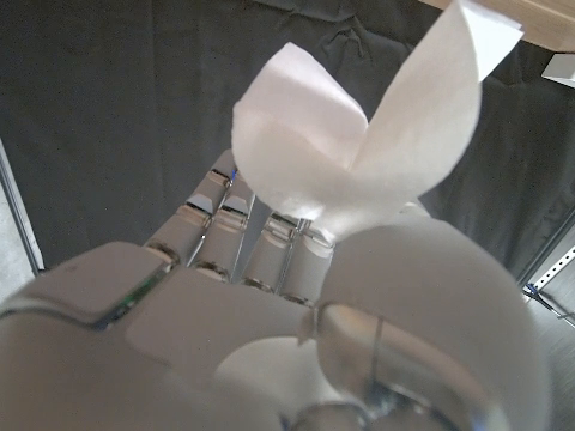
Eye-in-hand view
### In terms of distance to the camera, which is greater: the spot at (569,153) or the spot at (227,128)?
The spot at (569,153).

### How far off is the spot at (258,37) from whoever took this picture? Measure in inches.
21.3 inches.

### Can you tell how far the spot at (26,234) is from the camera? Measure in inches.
28.2 inches.

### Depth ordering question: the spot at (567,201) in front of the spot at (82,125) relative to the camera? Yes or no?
No.

